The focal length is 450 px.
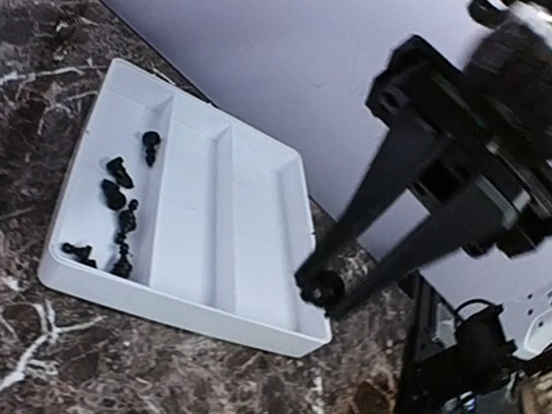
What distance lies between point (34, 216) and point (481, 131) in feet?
1.080

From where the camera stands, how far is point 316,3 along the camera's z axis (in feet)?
1.887

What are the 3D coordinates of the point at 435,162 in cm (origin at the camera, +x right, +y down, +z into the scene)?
(6.2, -1.7, 16.9)

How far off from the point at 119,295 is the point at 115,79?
26.5 cm

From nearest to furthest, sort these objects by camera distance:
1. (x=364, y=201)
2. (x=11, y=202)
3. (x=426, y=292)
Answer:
(x=364, y=201) → (x=11, y=202) → (x=426, y=292)

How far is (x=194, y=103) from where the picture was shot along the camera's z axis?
20.27 inches

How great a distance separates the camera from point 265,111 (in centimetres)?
66.8

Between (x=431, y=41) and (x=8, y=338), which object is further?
(x=431, y=41)

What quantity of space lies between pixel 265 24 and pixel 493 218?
0.532m

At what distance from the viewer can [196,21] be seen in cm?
63.3

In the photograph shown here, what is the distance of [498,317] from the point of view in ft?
1.487

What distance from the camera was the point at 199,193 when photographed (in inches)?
18.84

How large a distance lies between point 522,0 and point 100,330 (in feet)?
1.118

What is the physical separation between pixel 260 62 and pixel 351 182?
0.733 ft

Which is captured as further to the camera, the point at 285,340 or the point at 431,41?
the point at 431,41

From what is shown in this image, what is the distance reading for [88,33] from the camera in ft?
1.723

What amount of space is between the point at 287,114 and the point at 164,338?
0.408 metres

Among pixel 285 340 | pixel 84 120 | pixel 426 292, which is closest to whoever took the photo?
pixel 285 340

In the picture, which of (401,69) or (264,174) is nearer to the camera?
(401,69)

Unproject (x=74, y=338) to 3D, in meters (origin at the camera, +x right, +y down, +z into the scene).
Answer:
(-0.148, 0.095, 0.299)

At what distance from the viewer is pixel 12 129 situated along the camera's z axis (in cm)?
36.6

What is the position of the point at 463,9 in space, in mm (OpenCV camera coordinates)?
(243, -258, 519)

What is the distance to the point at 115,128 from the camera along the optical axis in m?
0.452
